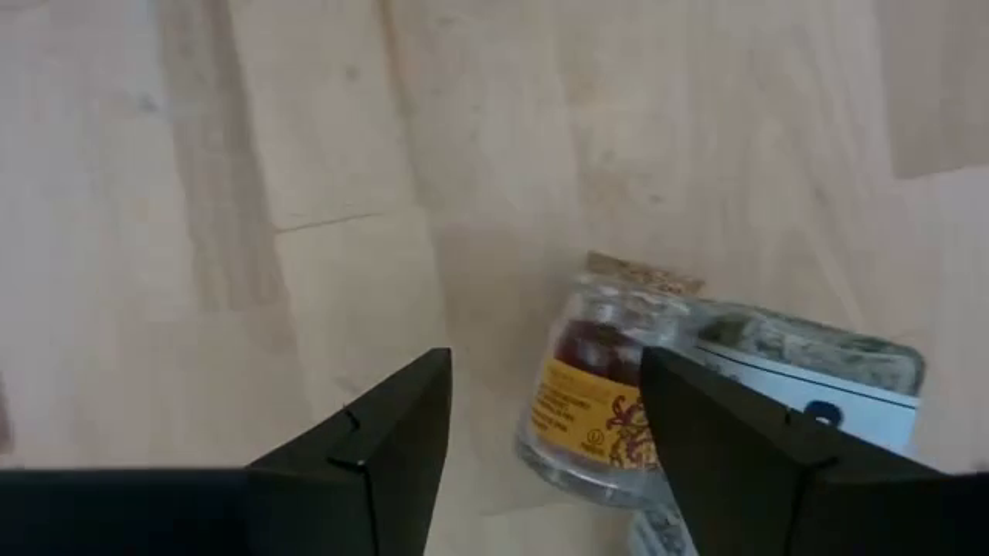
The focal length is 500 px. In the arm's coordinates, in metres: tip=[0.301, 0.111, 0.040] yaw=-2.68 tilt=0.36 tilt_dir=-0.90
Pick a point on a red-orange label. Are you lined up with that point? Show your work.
Red-orange label: at (611, 393)
Going straight down, the gripper lands at: (544, 355)
Error right in the image ~ 0.016 m
Error up in the image ~ -0.008 m
Image right, in the arm's axes = (cos(yaw), sin(yaw)) = (cos(-2.68), sin(-2.68)) = (-0.895, -0.445)
Image up, in the arm's axes = (-sin(yaw), cos(yaw)) = (0.445, -0.895)
Move = error right * image right + error up * image up = 0.016 * (-0.895, -0.445) + (-0.008) * (0.445, -0.895) = (-0.018, 0.000) m
New position = tip + move = (0.301, 0.111) + (-0.018, 0.000) = (0.283, 0.111) m
Distance to move = sqrt((-0.018)**2 + 0.000**2) = 0.018 m
Lined up (within 0.02 m)? 0.018 < 0.02, so yes
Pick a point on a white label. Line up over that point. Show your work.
White label: at (804, 379)
Going straight down, the gripper lands at: (544, 355)
Error right in the image ~ 0.058 m
Error up in the image ~ -0.003 m
Image right, in the arm's axes = (cos(yaw), sin(yaw)) = (cos(-2.68), sin(-2.68)) = (-0.895, -0.445)
Image up, in the arm's axes = (-sin(yaw), cos(yaw)) = (0.445, -0.895)
Move = error right * image right + error up * image up = 0.058 * (-0.895, -0.445) + (-0.003) * (0.445, -0.895) = (-0.053, -0.023) m
New position = tip + move = (0.301, 0.111) + (-0.053, -0.023) = (0.248, 0.088) m
Distance to move = sqrt((-0.053)**2 + (-0.023)**2) = 0.058 m
Lined up already (within 0.02 m)? 0.058 >= 0.02, so no
